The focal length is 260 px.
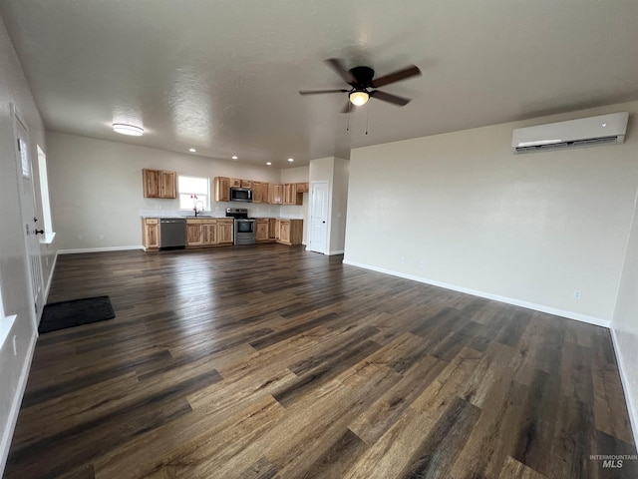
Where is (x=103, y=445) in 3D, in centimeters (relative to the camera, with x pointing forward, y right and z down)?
(148, -121, 115)

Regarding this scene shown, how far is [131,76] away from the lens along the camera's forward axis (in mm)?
2992

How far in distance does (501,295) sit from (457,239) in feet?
3.62

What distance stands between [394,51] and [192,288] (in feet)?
13.1

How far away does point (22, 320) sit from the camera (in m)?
2.07

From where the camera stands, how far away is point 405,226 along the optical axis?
5.35 meters

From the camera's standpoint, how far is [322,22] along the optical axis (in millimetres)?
2027

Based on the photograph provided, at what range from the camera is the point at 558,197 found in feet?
12.0

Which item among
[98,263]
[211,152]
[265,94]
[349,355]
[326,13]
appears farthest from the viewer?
[211,152]

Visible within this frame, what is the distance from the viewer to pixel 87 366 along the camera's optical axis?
7.11ft

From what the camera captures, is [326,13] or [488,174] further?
[488,174]

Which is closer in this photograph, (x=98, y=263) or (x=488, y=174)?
(x=488, y=174)

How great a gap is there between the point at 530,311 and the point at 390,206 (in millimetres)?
2914

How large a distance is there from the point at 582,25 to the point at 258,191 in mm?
8293

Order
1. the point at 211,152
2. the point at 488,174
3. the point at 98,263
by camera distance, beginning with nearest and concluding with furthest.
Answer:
the point at 488,174
the point at 98,263
the point at 211,152

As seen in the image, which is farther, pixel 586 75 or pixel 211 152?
pixel 211 152

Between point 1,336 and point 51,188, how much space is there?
6.34 m

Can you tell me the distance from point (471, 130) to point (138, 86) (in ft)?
15.9

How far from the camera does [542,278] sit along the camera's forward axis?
3.83 m

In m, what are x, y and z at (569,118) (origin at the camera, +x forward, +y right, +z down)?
(3.49, 3.31, -1.60)

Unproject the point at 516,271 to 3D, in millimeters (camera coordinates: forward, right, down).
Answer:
(4055, 3029, 496)

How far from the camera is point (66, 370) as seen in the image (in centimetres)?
211

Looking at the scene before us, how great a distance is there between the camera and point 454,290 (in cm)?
466
